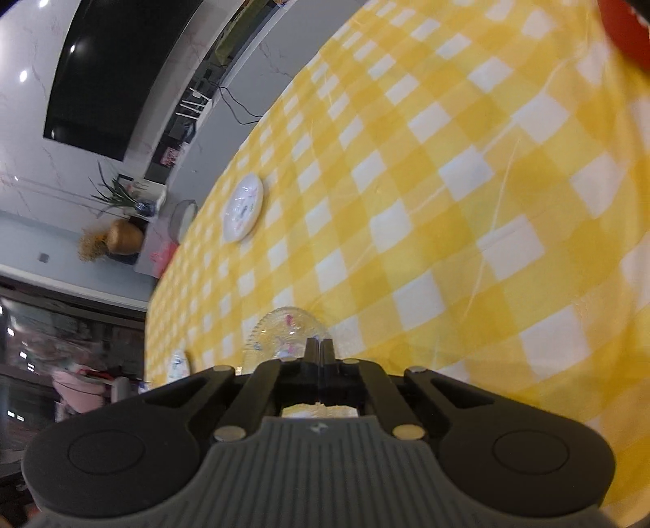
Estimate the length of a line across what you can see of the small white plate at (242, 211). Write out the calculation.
Physical size ≈ 9.6 cm
Edges: (227, 242), (258, 176)
Size in pixels = √((258 − 227)² + (242 − 176)²) = 73 px
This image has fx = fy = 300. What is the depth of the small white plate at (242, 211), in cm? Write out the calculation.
Depth = focal length × physical size / size in pixels = 300 × 9.6 / 73 = 39.5 cm
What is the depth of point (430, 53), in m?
0.203
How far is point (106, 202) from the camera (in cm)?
175.8
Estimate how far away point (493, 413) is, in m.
0.057
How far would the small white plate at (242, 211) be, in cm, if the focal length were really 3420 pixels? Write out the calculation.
Depth = focal length × physical size / size in pixels = 3420 × 9.6 / 73 = 449.8 cm
